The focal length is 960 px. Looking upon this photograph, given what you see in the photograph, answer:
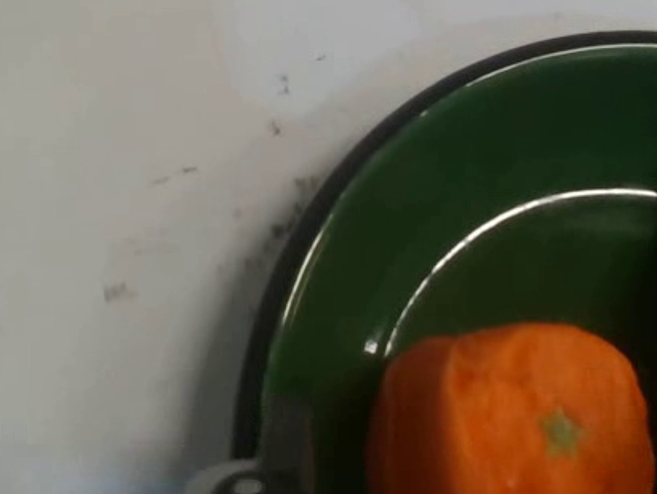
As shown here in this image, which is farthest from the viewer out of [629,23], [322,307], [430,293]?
[629,23]

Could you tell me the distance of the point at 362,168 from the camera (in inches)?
8.99

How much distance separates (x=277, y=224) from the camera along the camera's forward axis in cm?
25.1

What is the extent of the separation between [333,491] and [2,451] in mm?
75

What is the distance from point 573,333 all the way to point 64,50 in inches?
5.85

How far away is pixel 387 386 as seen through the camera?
0.226m

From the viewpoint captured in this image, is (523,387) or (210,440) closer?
(523,387)

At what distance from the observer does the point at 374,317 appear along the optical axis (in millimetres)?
238

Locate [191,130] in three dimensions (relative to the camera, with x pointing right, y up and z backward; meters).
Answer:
(-0.036, 0.031, -0.255)

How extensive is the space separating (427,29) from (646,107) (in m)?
0.065

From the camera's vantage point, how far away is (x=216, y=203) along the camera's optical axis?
24.9 cm

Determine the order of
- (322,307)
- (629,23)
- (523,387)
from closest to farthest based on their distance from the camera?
(523,387), (322,307), (629,23)

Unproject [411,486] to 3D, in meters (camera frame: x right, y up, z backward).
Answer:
(0.017, -0.050, -0.201)

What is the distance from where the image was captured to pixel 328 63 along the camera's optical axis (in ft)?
0.884

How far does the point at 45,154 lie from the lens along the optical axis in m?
0.245

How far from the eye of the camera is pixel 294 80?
0.265 meters

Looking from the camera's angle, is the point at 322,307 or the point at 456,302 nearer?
the point at 322,307

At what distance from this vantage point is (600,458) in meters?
0.196

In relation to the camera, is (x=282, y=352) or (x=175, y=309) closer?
(x=282, y=352)

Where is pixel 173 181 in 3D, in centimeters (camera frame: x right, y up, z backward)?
(-4.0, 1.7, -24.9)

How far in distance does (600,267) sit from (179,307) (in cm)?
11.2

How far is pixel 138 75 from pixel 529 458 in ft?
0.463
